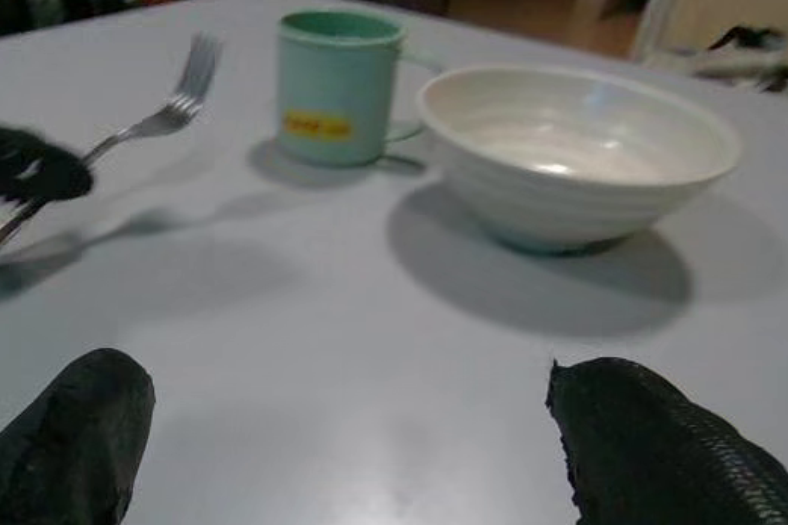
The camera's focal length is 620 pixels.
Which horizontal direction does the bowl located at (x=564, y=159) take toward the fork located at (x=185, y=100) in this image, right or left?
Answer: left
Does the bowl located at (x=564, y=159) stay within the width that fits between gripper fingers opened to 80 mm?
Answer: no
